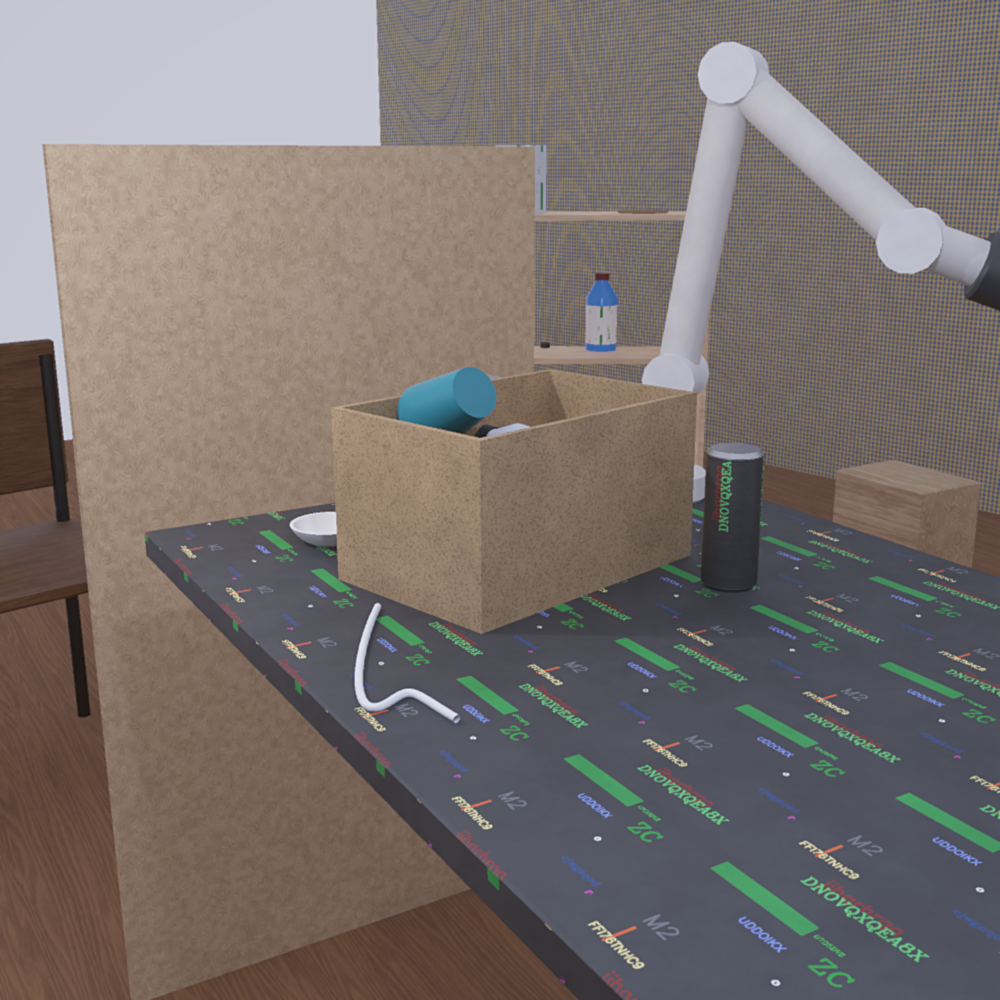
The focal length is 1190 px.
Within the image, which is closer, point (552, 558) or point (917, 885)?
point (917, 885)

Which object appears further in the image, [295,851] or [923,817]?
[295,851]

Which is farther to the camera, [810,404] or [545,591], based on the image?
[810,404]

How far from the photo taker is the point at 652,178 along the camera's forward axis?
16.674ft

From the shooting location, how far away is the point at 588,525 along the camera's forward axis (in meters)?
1.097

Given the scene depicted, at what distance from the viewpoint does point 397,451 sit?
1.054m

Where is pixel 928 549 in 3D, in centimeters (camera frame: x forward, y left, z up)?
(317.0, -114.3, -13.2)

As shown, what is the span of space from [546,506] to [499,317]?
2.652 ft

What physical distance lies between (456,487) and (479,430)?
0.213 metres

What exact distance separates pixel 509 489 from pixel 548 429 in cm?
6.6

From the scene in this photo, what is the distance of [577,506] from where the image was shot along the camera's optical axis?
108.0cm

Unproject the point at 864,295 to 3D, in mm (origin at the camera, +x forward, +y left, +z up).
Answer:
(4437, -1361, 764)

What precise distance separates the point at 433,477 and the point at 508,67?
16.408 feet

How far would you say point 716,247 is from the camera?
1332 mm

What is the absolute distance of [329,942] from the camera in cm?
189.9

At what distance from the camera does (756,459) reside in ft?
3.552

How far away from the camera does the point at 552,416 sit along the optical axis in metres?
1.316

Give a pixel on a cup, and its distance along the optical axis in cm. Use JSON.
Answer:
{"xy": [449, 401], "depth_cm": 110.1}
